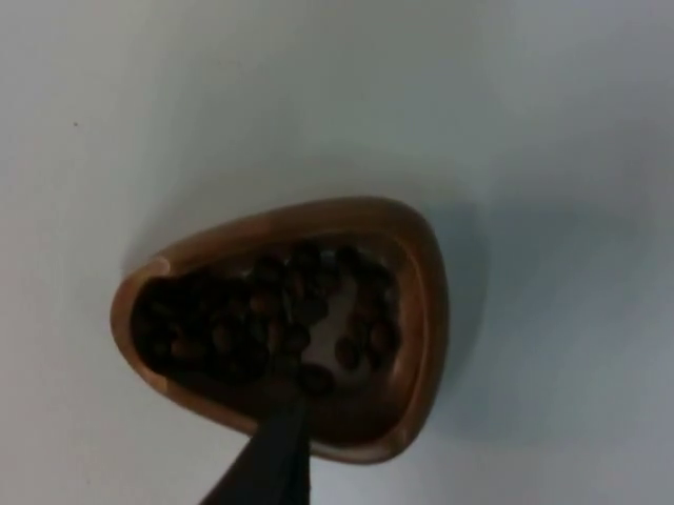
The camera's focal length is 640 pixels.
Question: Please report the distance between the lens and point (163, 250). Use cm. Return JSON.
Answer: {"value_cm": 18.1}

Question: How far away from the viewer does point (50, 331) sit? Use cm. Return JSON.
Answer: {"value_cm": 20.1}

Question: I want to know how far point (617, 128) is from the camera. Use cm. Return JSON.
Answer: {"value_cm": 19.9}

